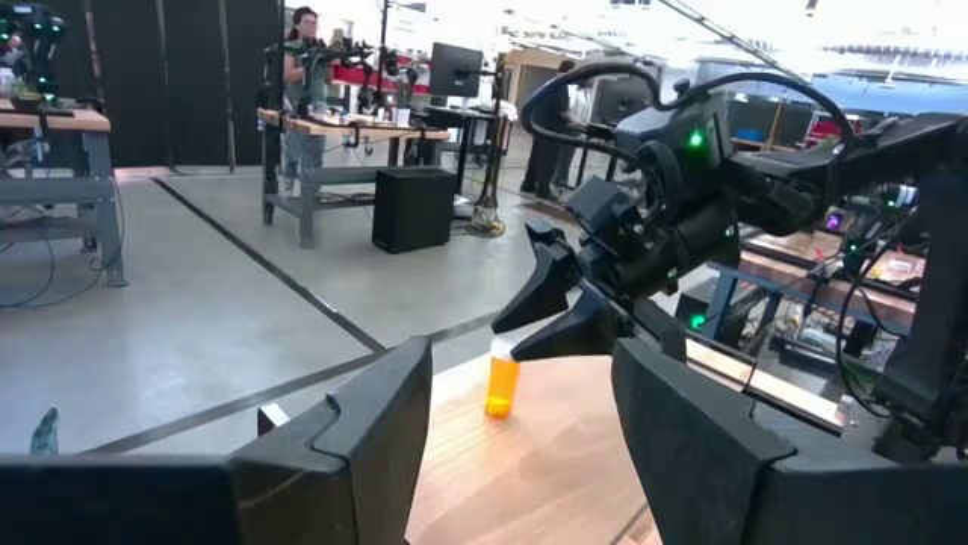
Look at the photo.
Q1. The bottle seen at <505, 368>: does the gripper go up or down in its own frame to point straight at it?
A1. Move the gripper down.

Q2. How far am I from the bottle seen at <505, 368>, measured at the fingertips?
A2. About 26.8 centimetres straight-line.

